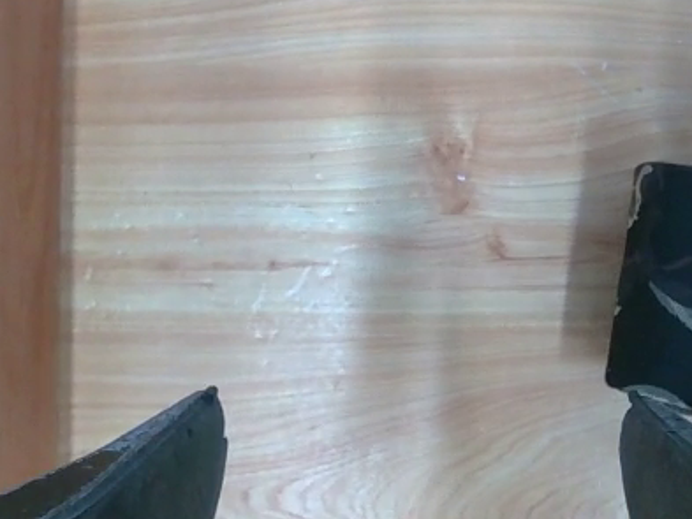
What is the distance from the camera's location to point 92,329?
0.907 feet

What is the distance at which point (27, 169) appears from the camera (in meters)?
0.259

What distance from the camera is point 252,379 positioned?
0.267 meters

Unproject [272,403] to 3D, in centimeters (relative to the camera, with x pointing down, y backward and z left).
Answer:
(5.0, -26.5, 2.5)

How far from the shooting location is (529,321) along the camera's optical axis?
25.1cm

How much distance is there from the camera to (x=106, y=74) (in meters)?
0.277

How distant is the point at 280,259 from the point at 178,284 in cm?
3.7

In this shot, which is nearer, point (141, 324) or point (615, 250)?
point (615, 250)

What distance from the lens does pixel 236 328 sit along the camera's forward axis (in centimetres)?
26.8

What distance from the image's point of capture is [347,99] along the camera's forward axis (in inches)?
10.34

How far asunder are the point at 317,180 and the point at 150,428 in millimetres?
153

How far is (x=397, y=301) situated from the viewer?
0.259m

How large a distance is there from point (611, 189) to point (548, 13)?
0.202ft

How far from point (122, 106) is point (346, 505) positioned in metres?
0.158

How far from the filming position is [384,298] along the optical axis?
259mm

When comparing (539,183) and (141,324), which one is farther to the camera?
(141,324)

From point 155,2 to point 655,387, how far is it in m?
0.206

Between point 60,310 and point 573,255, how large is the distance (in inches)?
7.04

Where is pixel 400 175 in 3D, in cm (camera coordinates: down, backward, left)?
(-2.8, -25.9, -1.9)

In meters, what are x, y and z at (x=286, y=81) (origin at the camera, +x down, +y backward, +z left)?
(-0.059, -0.266, 0.019)
